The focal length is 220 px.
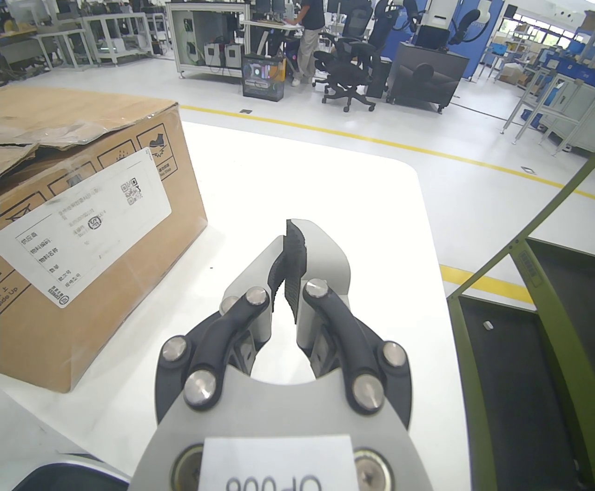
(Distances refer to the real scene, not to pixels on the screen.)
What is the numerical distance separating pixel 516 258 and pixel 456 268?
643 mm

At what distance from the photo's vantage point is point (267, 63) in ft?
8.50

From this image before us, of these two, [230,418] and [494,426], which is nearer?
[230,418]

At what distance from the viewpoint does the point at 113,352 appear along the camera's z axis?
216 mm

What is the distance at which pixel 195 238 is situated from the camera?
321 mm

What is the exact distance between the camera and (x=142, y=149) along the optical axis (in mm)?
197

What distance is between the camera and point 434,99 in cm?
294.7

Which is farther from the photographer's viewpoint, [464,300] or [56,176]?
[464,300]

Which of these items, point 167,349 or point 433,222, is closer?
point 167,349

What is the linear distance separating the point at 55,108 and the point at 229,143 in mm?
356

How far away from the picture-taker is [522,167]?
2.16 m

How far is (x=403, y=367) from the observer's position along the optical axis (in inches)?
2.62

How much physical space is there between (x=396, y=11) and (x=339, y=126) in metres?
1.44

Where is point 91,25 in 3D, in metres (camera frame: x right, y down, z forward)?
(-3.516, -3.942, 3.509)

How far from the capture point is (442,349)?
23.6cm

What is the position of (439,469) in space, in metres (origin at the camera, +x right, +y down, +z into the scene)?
(0.129, 0.189, 0.168)

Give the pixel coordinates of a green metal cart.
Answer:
[534, 335]

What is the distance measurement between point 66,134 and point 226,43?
13.291 feet
